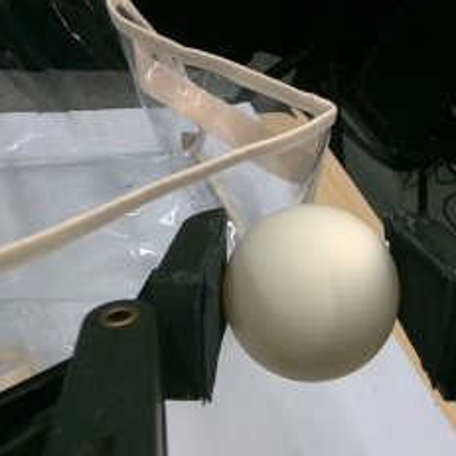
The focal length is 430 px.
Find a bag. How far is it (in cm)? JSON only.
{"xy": [42, 156], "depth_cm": 39.7}
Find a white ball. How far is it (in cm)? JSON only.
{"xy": [310, 293], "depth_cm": 8.3}
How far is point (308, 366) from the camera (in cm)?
8.5
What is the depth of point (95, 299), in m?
0.332
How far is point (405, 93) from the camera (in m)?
1.495
